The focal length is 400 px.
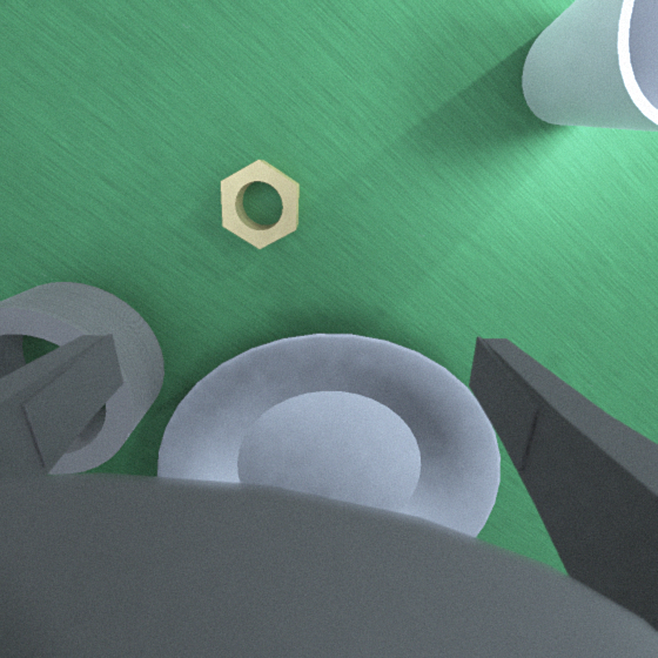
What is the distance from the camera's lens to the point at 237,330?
0.257m

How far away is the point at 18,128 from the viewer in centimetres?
21.3

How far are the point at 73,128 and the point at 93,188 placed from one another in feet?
0.099

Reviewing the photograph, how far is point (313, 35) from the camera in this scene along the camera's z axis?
199 millimetres

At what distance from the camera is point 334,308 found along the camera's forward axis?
0.827ft

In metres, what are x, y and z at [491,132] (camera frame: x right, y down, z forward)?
(0.087, -0.105, 0.216)

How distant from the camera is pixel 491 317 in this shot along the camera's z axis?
256 millimetres

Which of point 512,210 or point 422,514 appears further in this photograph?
point 422,514

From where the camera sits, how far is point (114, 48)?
0.200m

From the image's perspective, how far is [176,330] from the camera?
10.10 inches

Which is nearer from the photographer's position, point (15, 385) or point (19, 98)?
point (15, 385)

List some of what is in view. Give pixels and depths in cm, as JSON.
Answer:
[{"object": "nut", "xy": [239, 215], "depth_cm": 21.3}, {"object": "plate", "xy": [341, 429], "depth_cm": 28.1}, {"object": "cup", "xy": [597, 66], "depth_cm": 14.0}]

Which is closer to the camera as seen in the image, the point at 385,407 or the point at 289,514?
the point at 289,514

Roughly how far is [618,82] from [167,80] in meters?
0.197

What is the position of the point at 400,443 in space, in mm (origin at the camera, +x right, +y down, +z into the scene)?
(50, 81, 286)

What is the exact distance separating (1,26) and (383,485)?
0.347 metres

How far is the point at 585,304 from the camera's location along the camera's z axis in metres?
0.253

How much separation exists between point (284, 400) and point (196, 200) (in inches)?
5.35
